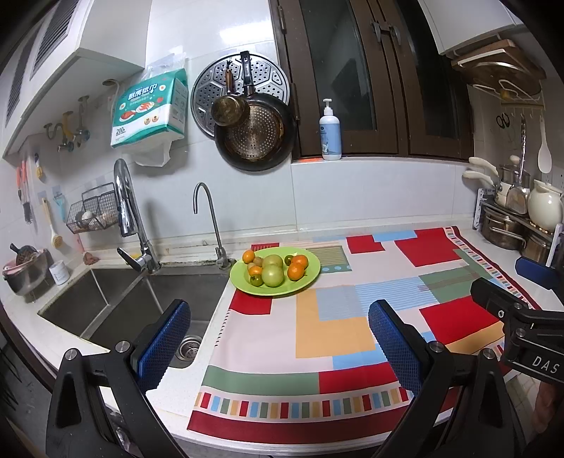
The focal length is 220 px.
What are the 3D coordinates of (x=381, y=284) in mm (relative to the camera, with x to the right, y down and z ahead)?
(228, 100, 438)

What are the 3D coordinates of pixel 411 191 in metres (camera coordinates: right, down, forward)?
(0.430, -0.156, 0.599)

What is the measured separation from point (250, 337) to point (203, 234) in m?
0.449

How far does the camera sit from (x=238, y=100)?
442mm

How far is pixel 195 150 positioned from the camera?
0.587 meters

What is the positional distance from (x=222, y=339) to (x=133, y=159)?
26.34 inches

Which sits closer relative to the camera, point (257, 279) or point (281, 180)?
point (257, 279)

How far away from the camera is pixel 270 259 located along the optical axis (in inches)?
20.19

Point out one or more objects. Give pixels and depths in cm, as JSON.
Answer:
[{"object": "sink", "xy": [116, 310], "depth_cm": 46.0}, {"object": "patterned cloth", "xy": [335, 334], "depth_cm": 33.3}, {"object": "thin curved tap", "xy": [215, 227], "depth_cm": 58.3}, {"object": "fruits", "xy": [275, 269], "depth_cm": 46.8}, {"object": "green plate", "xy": [310, 278], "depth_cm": 47.1}]

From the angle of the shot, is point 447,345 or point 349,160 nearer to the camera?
point 447,345

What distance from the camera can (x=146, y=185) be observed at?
2.091 ft

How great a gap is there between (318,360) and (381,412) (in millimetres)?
130

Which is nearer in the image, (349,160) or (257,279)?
(257,279)

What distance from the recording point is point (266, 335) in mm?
351

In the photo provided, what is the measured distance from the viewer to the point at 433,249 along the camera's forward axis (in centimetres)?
52.8

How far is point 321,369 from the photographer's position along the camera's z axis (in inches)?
10.77

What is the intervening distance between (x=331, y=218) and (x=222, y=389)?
1.803 ft

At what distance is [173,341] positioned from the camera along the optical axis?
0.085 metres
